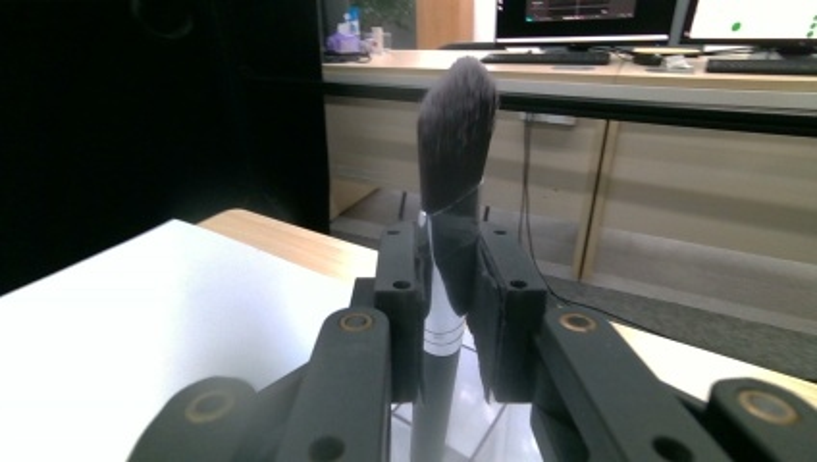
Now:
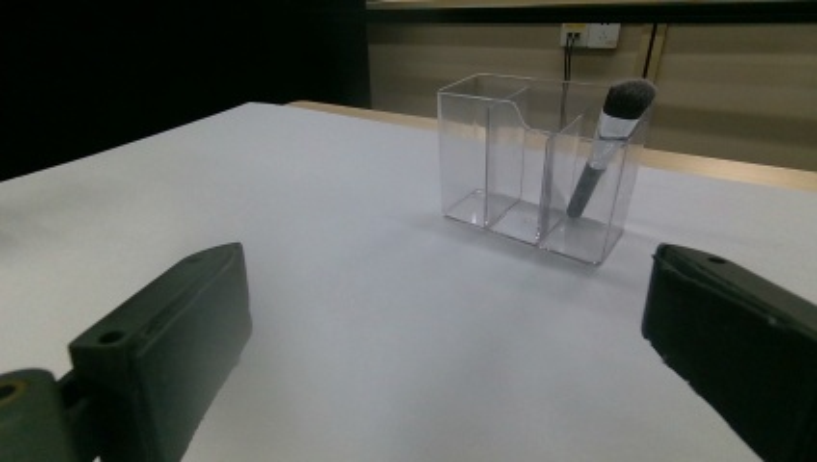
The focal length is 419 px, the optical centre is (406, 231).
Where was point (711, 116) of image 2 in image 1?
[668, 193]
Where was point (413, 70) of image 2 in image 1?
[375, 132]
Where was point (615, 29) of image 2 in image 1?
hidden
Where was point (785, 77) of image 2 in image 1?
[734, 162]
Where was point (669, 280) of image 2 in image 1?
on the gripper
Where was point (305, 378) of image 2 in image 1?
out of view
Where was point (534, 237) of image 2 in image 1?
out of view
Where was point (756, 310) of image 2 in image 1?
on the gripper
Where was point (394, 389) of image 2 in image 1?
out of view
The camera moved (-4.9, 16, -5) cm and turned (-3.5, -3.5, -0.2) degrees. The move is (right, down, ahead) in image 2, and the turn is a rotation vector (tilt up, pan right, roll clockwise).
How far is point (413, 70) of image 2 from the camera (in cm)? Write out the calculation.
In image 1: (375, 132)
Lens distortion: small
Corrected for the turn = (375, 132) rotated by (3.5, 3.5, 0.2) degrees = (401, 105)
Shift in y = 105 - 70 = 35 px
Pixels from centre = 105 - 231 = -126 px
Depth = (focal length · move down - pixels from centre · move ahead) / shift = (419 · 16 - (-126) · (-5)) / 35 = (6704 - 630) / 35 = 6074 / 35 = 173.5 cm
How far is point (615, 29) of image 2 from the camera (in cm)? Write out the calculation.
In image 1: hidden, so can't triangulate
Estimated depth ≈ 125.4 cm
